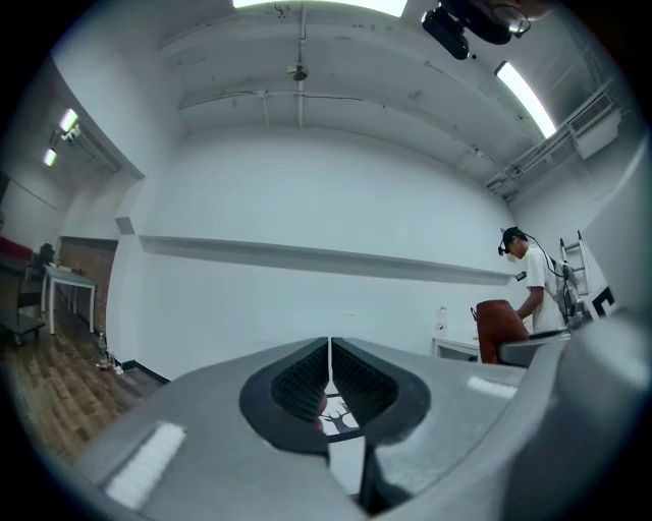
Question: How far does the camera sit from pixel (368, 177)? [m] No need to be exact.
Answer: Around 1.4 metres.

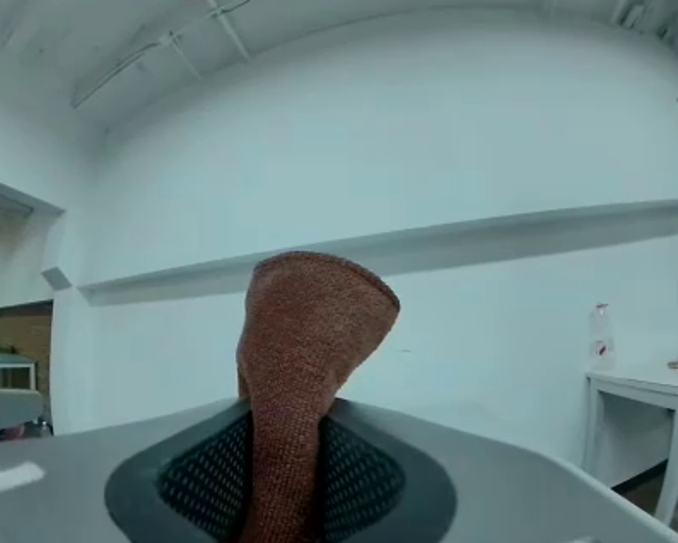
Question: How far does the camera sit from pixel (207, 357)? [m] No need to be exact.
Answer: Around 1.2 metres.

